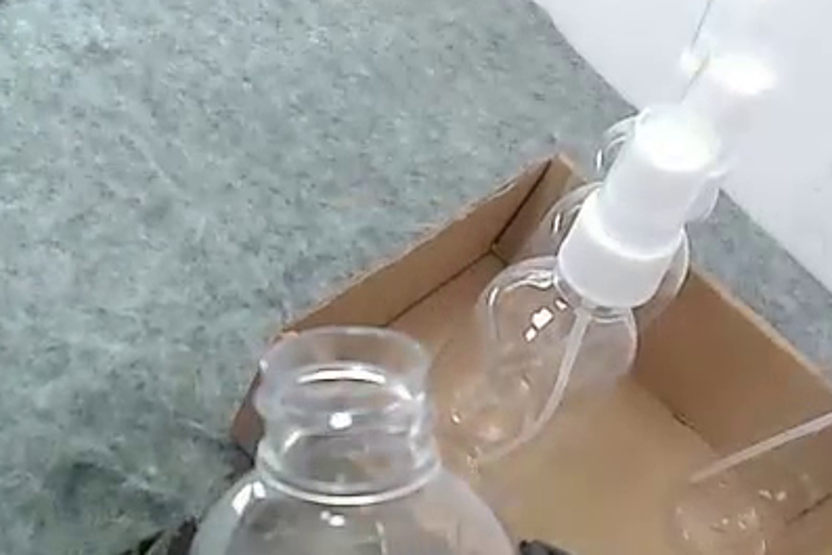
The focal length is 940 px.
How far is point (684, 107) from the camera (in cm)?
24.7
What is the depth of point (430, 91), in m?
0.50
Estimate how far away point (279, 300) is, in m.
0.37
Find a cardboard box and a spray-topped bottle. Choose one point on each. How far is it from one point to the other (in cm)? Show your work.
Cardboard box: at (717, 382), depth ≈ 37.8 cm
Spray-topped bottle: at (550, 340), depth ≈ 25.7 cm
Gap in the image plane ≈ 9.5 cm
Depth gap = 37.8 − 25.7 = 12.1 cm
Total distance = √(gap in the image plane² + depth gap²) = √(9.5² + 12.1²) = 15.4 cm
